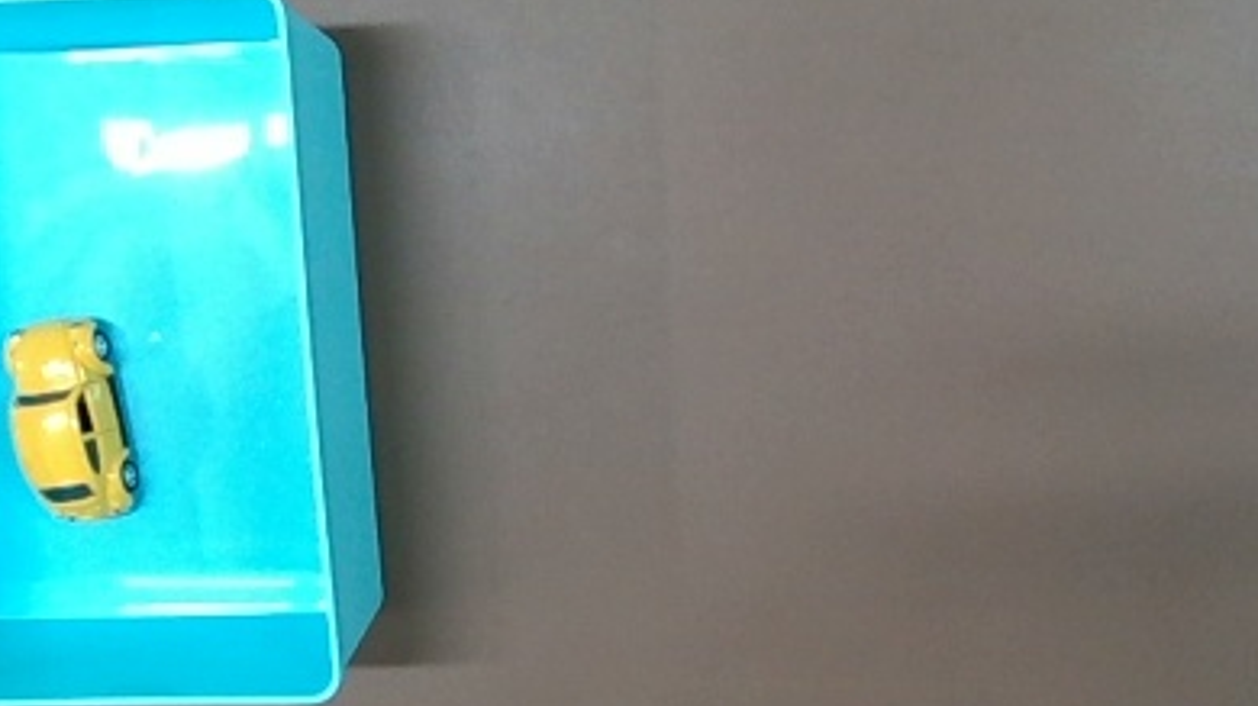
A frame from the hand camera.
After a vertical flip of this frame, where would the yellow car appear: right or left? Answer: left
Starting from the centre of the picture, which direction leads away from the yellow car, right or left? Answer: right
